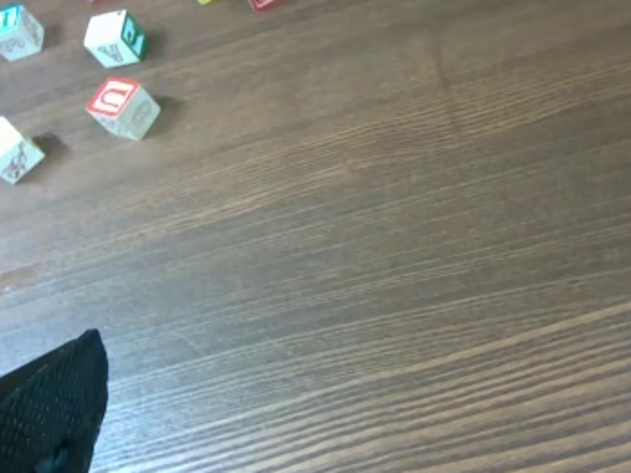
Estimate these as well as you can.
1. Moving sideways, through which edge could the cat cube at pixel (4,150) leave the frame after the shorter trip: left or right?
left
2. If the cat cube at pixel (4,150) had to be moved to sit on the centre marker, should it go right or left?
right
